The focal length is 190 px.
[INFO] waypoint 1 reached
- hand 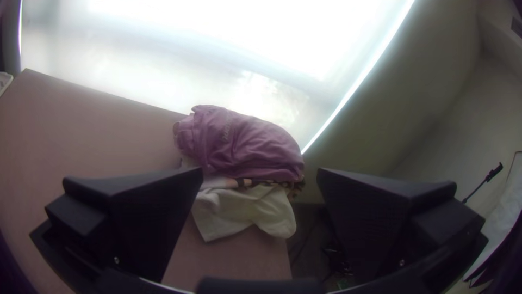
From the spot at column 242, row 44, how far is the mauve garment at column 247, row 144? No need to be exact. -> 0.36m
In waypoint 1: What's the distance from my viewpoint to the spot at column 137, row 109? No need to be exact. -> 0.49m
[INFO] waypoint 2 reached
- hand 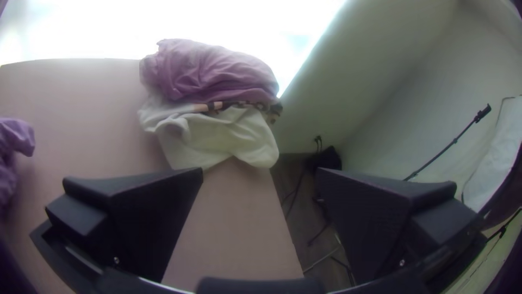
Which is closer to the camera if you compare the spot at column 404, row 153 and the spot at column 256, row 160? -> The spot at column 256, row 160
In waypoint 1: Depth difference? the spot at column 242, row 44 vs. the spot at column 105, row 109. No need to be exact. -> 0.17m
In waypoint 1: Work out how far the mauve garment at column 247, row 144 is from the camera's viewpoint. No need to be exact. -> 0.42m
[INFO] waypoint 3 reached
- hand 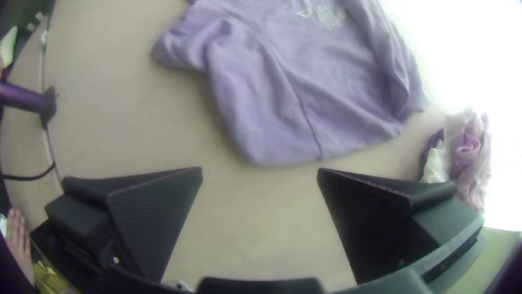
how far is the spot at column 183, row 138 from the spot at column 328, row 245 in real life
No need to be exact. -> 0.21m
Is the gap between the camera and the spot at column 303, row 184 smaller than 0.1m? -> No
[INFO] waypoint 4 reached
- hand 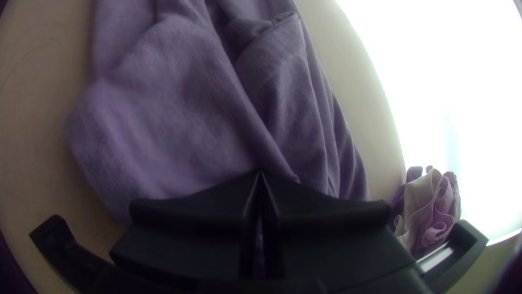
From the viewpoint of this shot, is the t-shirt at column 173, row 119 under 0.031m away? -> No
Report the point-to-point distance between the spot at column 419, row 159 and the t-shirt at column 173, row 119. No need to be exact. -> 0.59m
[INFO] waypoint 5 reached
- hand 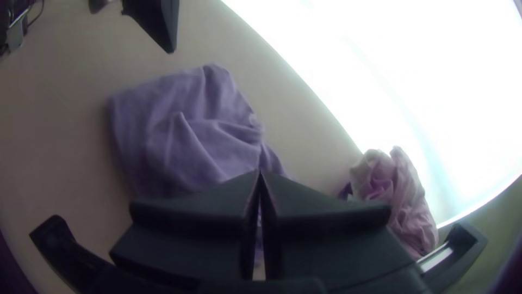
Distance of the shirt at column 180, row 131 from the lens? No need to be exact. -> 0.16m
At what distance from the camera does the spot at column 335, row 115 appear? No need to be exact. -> 0.47m
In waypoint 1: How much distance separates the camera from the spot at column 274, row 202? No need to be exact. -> 0.39m
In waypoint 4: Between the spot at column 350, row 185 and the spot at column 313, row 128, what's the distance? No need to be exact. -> 0.07m
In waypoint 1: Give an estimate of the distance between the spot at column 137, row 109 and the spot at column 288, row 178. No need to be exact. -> 0.48m
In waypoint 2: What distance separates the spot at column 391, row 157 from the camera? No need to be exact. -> 1.20m
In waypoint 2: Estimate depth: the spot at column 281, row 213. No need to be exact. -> 0.36m
